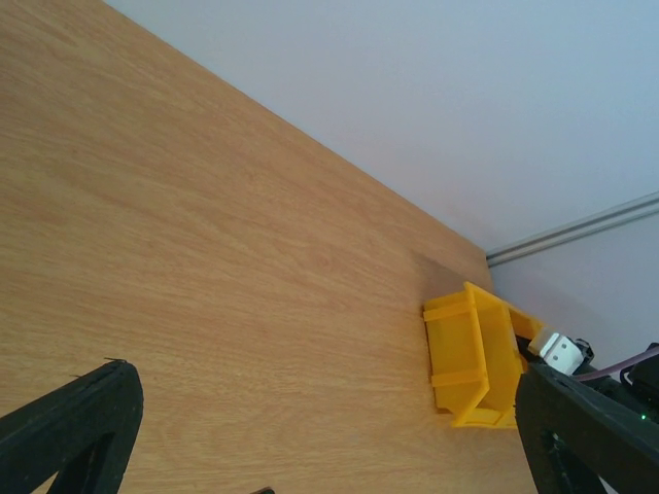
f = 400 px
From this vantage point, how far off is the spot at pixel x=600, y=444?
6.6 centimeters
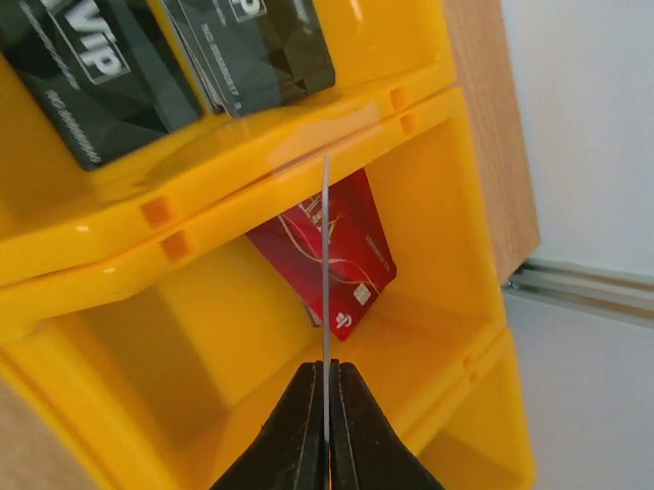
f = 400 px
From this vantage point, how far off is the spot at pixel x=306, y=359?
21.2 centimeters
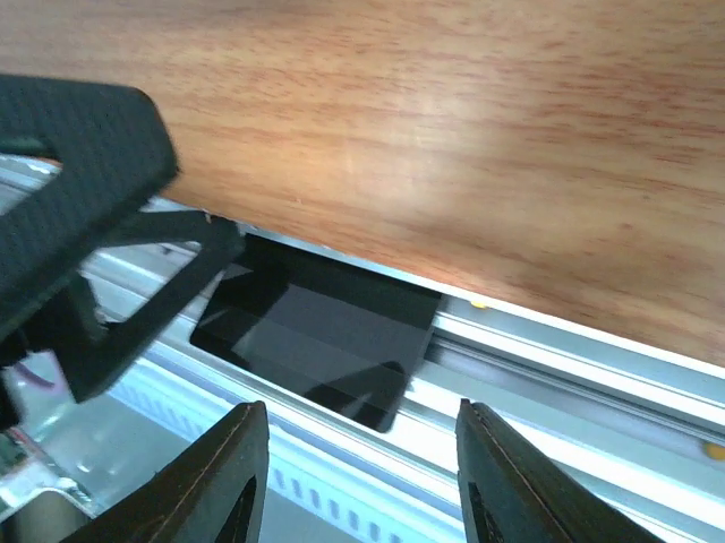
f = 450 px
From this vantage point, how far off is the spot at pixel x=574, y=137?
8.2 centimeters
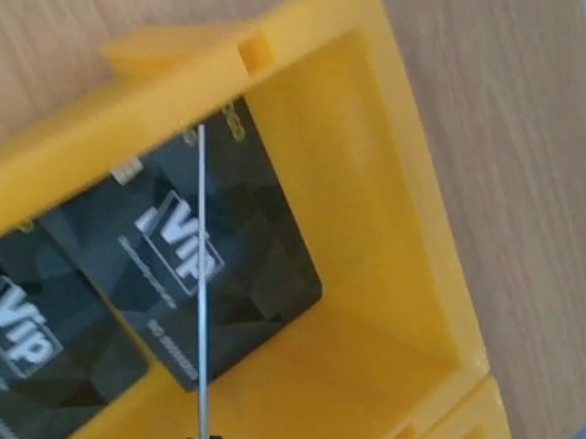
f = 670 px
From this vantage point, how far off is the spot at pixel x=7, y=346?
18.6 centimeters
